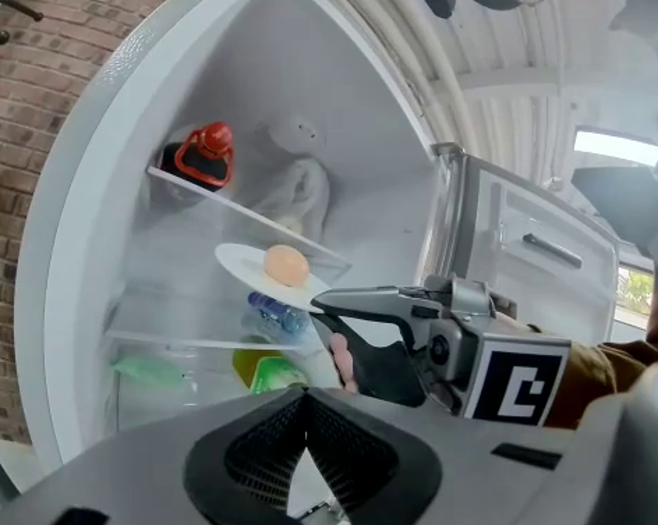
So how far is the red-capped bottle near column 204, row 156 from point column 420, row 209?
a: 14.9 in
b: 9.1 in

a

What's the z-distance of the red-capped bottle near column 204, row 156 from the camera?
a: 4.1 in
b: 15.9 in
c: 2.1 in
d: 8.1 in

d

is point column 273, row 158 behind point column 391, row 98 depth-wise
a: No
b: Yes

b

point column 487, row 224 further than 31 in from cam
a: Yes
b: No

b

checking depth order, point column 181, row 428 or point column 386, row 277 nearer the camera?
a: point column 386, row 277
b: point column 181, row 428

b

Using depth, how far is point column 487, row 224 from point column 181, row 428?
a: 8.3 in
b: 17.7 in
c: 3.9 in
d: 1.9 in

b

